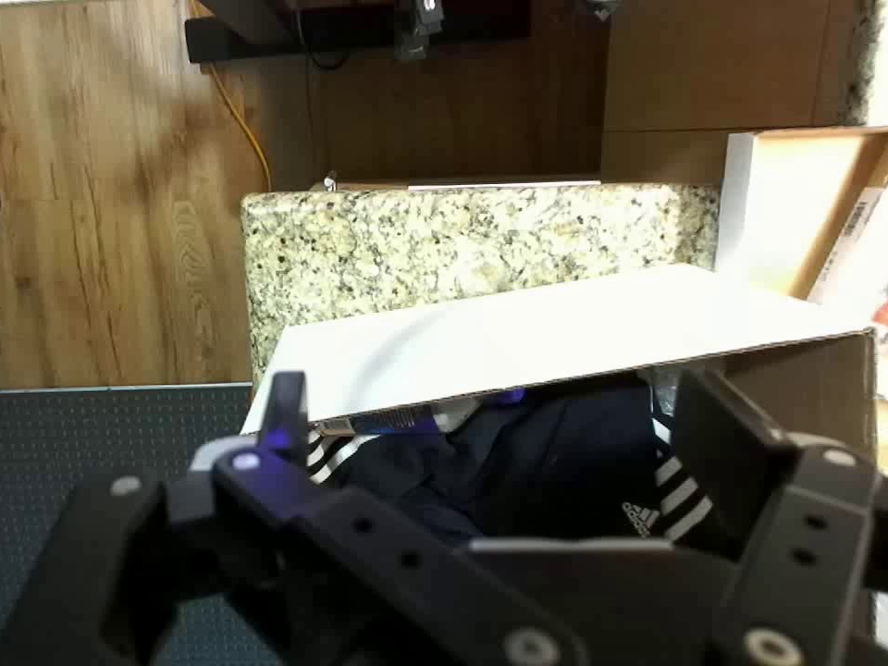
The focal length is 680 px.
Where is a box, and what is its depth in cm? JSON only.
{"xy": [568, 331], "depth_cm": 49.3}
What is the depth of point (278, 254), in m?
0.645
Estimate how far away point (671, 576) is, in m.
0.092
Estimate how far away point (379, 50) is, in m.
1.380
